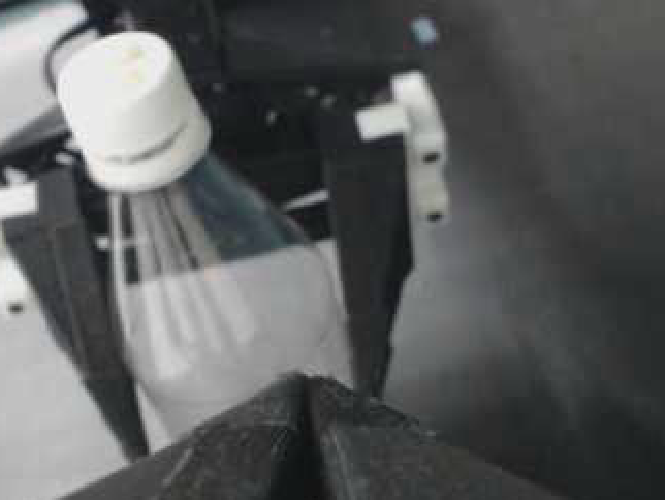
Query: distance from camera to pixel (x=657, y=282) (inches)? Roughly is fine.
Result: 20 inches
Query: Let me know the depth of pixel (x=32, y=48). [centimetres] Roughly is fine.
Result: 77 centimetres
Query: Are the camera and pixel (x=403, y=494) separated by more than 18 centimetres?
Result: No
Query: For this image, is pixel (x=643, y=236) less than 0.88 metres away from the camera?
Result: Yes
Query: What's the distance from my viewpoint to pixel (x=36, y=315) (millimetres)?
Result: 600 millimetres
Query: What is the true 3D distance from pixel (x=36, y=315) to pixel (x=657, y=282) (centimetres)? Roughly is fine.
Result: 27 centimetres
